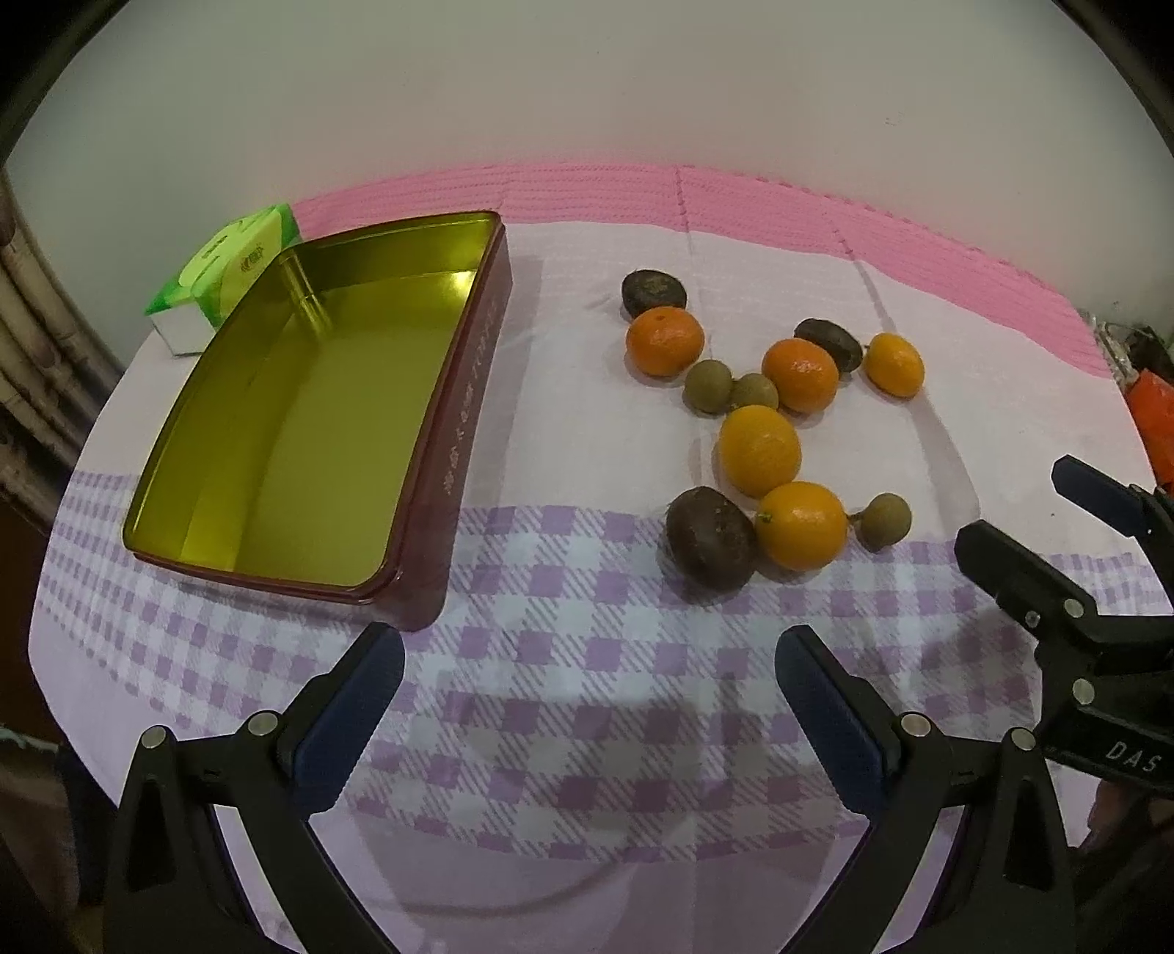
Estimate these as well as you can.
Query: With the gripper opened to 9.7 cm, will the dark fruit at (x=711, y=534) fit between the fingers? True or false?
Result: True
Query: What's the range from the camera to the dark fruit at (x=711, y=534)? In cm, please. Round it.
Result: 15 cm
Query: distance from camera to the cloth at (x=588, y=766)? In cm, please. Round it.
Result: 14 cm
